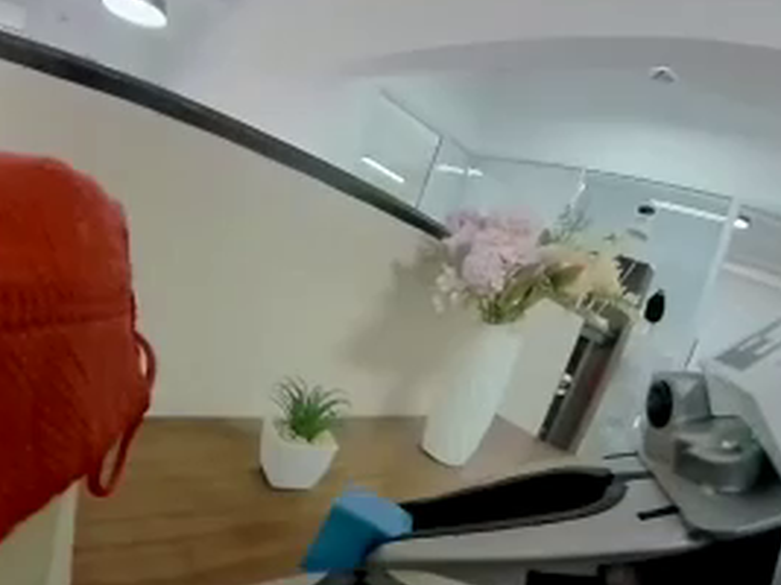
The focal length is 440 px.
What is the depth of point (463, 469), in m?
0.514
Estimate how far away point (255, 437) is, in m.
0.419
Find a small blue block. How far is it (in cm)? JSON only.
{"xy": [364, 522], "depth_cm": 14.8}
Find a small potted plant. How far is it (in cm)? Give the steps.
Location: (299, 437)
Edge pixels: (263, 426), (336, 448)
Apparent size = √((336 − 263)² + (448 − 426)²) = 76 px
Physical size ≈ 6.2 cm
Depth = focal length × physical size / apparent size = 440 × 6.2 / 76 = 35.9 cm
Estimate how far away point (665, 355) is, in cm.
281.9
